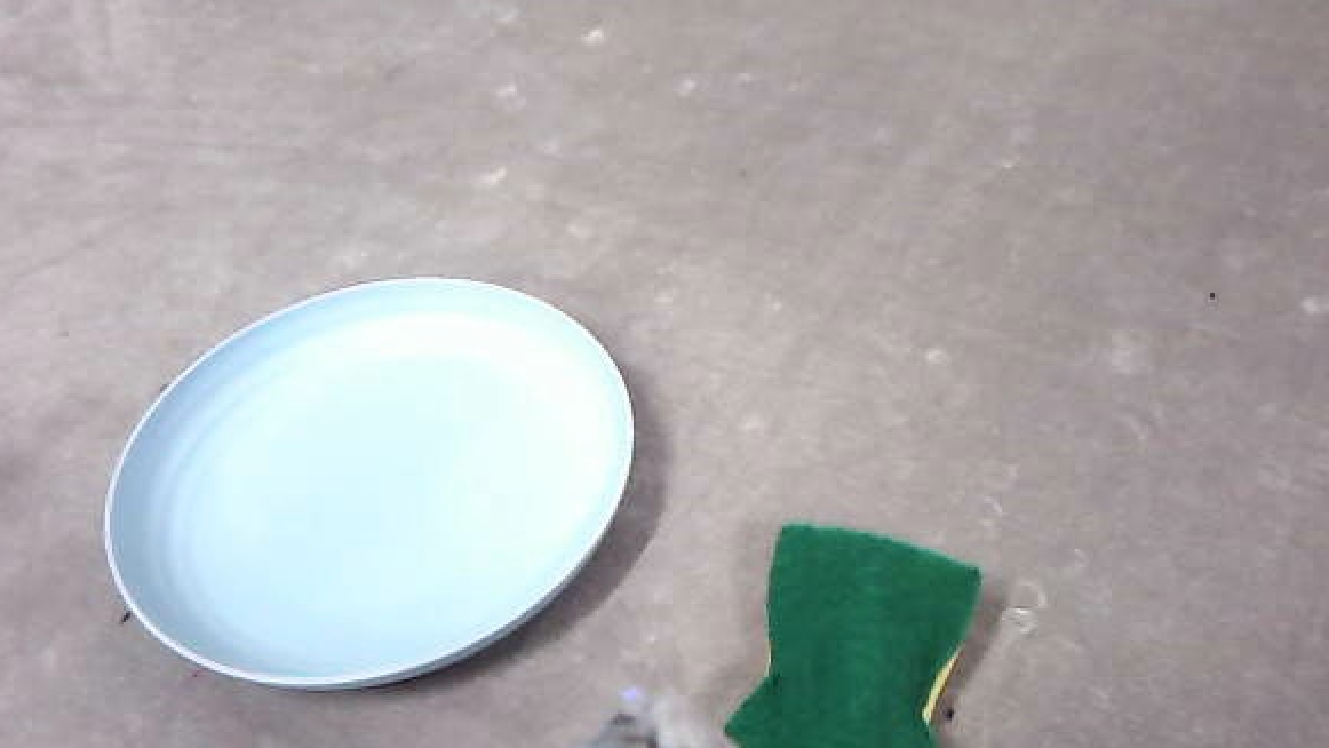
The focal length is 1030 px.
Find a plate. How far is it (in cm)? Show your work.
Position in the image: (371, 476)
Endpoints: (118, 586), (623, 384)
Apparent span = √((623 - 118)² + (586 - 384)²) = 544 px
Real span ≈ 19.8 cm
Distance = focal length × real span / apparent span = 1030 × 19.8 / 544 = 37.5 cm
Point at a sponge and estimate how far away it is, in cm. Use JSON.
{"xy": [865, 685], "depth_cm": 30.7}
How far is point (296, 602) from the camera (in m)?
0.379
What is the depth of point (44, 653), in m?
0.380
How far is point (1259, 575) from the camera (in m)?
0.358
